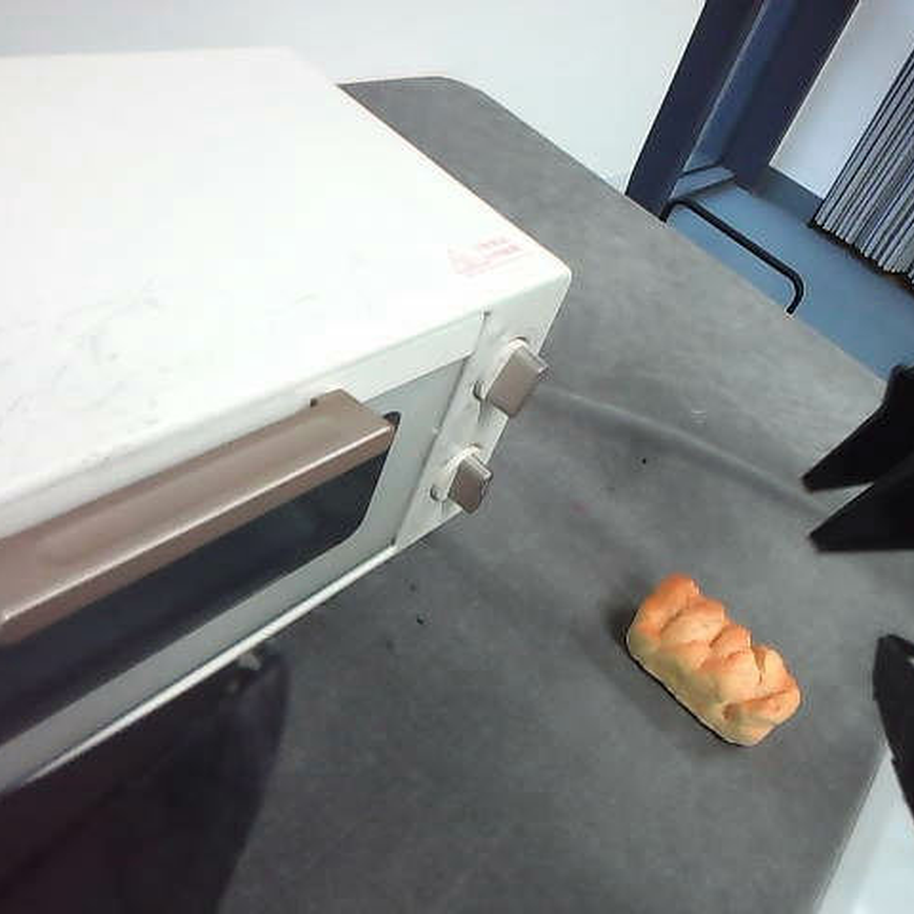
<question>Width of the orange bread greater than 1 inch? Return JSON.</question>
<answer>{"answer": true}</answer>
<question>What size is the orange bread along its longest edge? (in inches) Return JSON.</question>
<answer>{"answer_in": 4.0}</answer>
<question>Depth of the oven from the viewer? (in inches) Return JSON.</question>
<answer>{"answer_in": 11.7}</answer>
